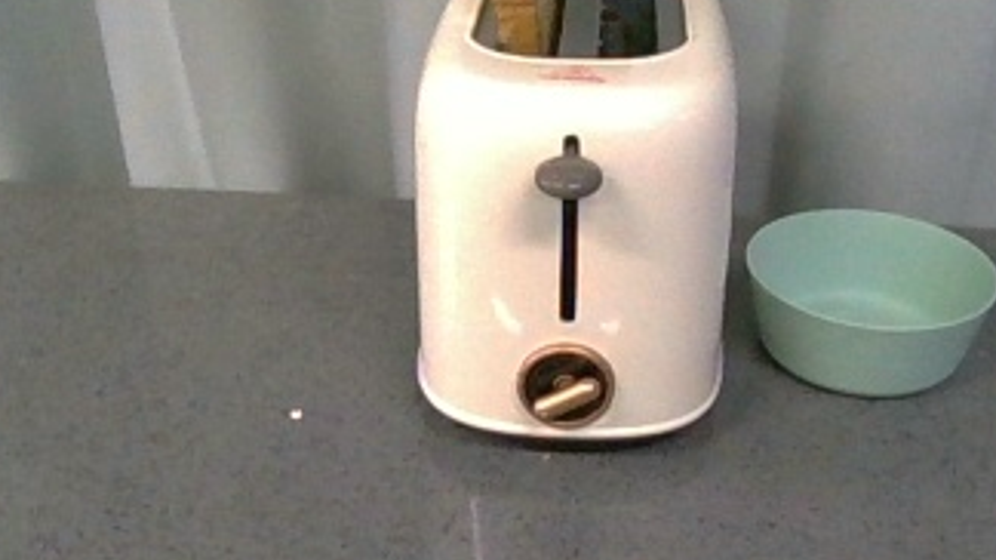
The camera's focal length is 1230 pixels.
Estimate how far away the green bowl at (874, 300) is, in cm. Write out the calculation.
True size ≈ 11.5 cm
Opposite edges: (754, 303), (994, 303)
Apparent size = 994 - 754 = 240 px
Depth = focal length × true size / apparent size = 1230 × 11.5 / 240 = 58.9 cm
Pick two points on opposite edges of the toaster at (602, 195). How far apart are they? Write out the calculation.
True size ≈ 12.3 cm
Opposite edges: (416, 195), (730, 195)
Apparent size = 730 - 416 = 314 px
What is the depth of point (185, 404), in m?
0.566
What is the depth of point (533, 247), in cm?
47.3
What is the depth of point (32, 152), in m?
0.784
